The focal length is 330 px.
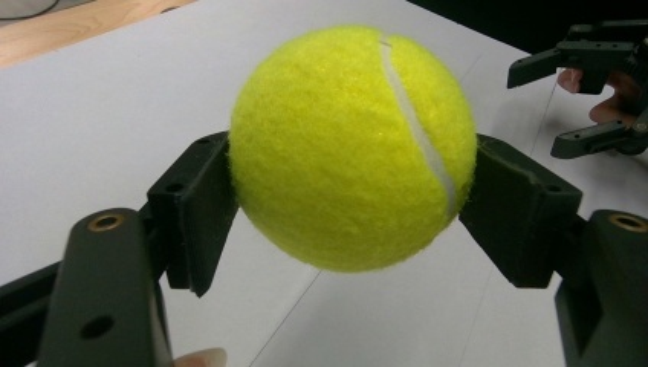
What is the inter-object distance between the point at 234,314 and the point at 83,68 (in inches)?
9.92

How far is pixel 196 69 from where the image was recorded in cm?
30.1

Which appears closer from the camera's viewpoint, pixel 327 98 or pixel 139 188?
pixel 327 98

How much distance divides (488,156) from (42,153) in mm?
269

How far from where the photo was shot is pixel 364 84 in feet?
0.227

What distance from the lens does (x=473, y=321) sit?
199mm

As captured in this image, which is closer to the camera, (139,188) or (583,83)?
(139,188)

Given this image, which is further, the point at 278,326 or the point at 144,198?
the point at 144,198

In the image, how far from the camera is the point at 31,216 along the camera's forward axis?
19.3cm

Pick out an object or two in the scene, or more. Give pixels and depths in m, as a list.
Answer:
- ball [352,146]: 0.069 m

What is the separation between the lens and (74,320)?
0.049 m

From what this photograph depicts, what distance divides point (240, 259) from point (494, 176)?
0.502ft

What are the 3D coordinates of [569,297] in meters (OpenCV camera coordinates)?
(0.054, 0.025, 0.072)

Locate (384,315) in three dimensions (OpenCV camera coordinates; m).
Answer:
(0.035, 0.077, 0.192)

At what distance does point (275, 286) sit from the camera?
192 mm

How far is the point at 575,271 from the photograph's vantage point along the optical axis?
2.80 inches

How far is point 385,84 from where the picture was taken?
0.069m

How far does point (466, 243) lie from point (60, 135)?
0.979 ft
